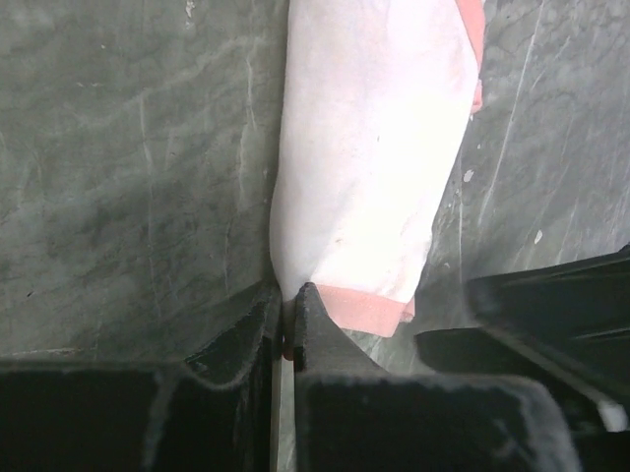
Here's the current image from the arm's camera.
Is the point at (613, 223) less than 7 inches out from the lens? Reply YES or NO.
NO.
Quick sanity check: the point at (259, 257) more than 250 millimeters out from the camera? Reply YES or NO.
NO.
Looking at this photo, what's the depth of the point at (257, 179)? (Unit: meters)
0.137 meters.
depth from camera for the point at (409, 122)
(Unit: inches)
6.2 inches.
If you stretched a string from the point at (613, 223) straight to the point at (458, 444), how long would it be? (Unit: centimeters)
43.4 centimeters.
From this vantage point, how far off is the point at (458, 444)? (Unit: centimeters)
3.1 centimeters.
